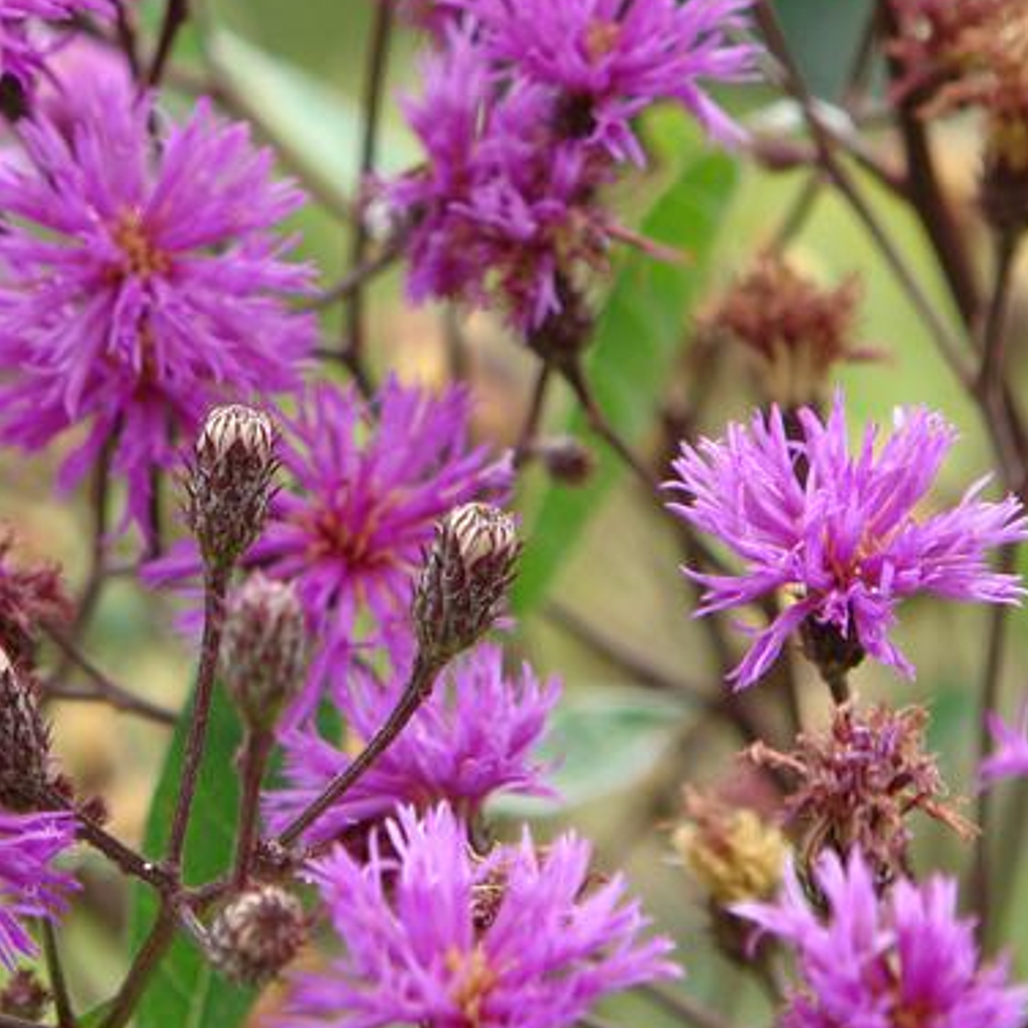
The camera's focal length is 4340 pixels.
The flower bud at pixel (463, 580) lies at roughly 270 mm from the camera.
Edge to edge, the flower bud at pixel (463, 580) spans 6 mm.
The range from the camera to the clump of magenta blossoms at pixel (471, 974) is 264 mm.
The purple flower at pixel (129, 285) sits 297 mm from the camera.
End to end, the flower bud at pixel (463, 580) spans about 11 mm.
